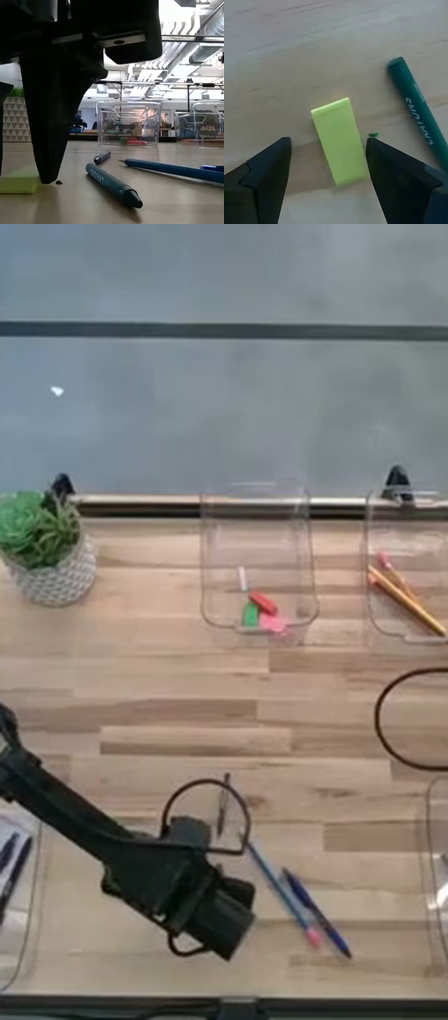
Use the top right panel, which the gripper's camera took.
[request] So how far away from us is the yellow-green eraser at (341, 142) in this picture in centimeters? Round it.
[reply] 10
